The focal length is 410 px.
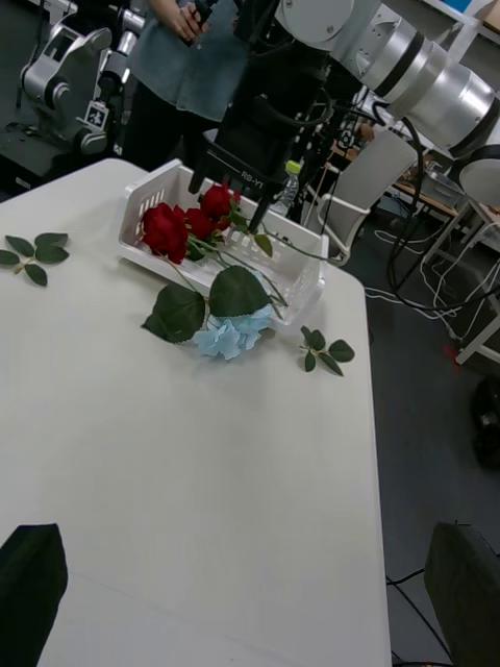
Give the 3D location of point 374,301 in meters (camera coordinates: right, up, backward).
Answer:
(0.881, 0.223, -2.842)

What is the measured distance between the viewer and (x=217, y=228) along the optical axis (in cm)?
83.3

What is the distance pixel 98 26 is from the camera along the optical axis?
1.828 m

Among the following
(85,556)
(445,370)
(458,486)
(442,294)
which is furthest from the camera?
(442,294)

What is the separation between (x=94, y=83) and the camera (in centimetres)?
196.6

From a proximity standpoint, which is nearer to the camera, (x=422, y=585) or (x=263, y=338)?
(x=263, y=338)

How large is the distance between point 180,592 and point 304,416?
0.304 m

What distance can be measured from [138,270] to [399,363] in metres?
1.988

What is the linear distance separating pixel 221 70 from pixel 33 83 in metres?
0.963

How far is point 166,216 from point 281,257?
291 mm

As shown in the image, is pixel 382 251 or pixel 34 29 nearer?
pixel 382 251

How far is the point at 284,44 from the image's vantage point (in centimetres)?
40.8

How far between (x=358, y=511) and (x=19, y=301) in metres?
0.530

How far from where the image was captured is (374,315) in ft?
8.833

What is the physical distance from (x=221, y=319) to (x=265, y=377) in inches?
4.58

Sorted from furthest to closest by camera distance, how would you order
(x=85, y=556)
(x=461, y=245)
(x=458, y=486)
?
(x=461, y=245) → (x=458, y=486) → (x=85, y=556)

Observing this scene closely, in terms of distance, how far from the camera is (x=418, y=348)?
101.67 inches

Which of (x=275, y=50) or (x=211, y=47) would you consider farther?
(x=211, y=47)

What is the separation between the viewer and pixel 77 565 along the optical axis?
35.6 centimetres

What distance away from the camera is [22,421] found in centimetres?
43.2

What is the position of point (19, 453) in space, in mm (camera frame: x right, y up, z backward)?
(-229, -121, -406)

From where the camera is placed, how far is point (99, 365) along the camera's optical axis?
1.732ft

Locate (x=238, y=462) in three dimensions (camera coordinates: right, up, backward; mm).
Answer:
(-12, -159, -505)
